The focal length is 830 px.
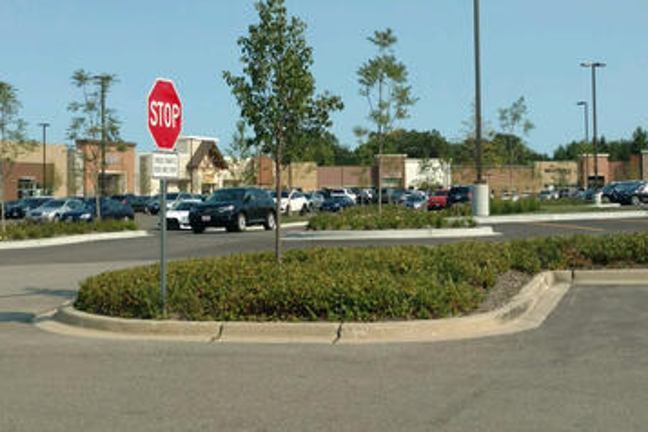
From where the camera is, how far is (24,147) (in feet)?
114

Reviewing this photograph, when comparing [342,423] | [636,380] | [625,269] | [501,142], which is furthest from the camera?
[501,142]

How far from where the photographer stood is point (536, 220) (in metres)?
30.8

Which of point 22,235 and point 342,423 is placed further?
point 22,235

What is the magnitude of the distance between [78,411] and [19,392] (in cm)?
86

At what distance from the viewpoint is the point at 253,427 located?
18.9 ft

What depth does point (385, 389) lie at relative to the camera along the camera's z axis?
679cm

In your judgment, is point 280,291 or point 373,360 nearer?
point 373,360

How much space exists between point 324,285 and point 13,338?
11.7 feet

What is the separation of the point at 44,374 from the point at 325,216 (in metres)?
19.5

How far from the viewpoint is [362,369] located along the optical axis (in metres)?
7.51

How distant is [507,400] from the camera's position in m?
6.45

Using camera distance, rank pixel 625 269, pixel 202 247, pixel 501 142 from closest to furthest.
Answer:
pixel 625 269 < pixel 202 247 < pixel 501 142

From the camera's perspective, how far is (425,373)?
24.1 feet

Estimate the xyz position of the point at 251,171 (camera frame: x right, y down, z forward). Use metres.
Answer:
(-5.39, -3.31, 61.17)

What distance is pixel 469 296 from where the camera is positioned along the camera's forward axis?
32.7ft

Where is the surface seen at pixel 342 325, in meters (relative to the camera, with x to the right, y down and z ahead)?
(0.19, 1.17, 8.98)

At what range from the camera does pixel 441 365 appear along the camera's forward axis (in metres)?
7.64

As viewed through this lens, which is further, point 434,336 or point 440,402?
point 434,336

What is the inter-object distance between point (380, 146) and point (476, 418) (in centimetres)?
2923

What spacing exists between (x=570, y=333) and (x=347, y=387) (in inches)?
133

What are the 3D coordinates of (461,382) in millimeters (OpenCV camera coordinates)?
(1138, 1368, 7007)

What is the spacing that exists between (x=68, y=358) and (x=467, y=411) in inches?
161
